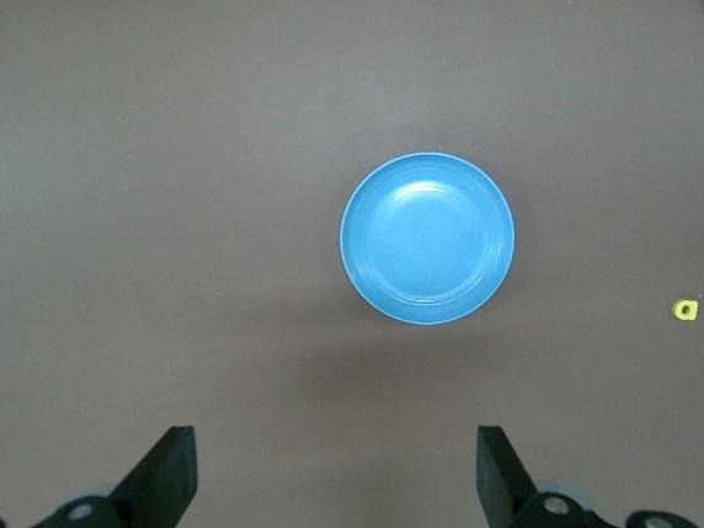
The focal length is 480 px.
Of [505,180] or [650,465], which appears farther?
[650,465]

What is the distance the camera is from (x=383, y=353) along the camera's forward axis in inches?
23.21

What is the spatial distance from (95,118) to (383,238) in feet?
1.21

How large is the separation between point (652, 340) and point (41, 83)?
2.600ft

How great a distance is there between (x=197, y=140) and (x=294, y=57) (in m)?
0.15

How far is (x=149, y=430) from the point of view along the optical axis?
2.060 ft

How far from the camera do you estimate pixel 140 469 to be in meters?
0.12

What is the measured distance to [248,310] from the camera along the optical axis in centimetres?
59.3

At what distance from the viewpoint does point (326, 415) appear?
0.61m

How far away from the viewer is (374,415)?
603mm

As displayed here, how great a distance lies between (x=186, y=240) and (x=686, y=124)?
598 mm

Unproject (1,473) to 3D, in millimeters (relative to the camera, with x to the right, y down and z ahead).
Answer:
(-466, 279, 652)

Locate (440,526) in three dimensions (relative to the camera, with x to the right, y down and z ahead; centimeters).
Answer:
(11.5, 34.3, 62.1)

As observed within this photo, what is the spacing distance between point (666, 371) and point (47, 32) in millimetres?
839

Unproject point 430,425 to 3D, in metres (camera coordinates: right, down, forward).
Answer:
(0.099, 0.203, 0.600)

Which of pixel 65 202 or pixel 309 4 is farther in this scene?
pixel 65 202

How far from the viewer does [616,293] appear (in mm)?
559

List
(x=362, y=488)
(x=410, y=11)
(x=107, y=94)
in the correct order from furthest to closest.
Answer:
(x=362, y=488) → (x=107, y=94) → (x=410, y=11)

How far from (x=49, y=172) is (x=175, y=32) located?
0.23 metres

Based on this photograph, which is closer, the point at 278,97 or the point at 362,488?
the point at 278,97

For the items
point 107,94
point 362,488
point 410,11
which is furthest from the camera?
point 362,488

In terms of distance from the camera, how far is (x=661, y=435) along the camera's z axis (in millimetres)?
583

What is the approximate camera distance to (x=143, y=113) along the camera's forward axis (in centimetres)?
56.3
